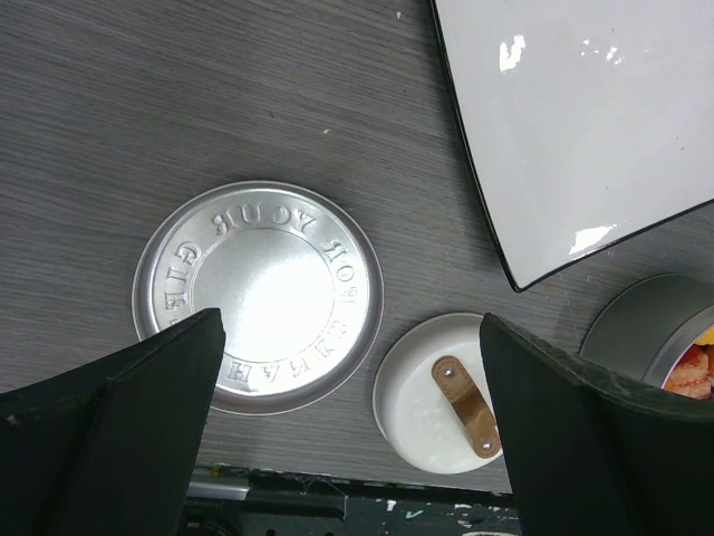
Measured from the camera, pixel (588, 486) is 3.2 inches away.
Pixel (195, 481) lies at roughly 11.0 inches from the camera.
The camera sees pixel (250, 344) at a depth of 10.3 inches.
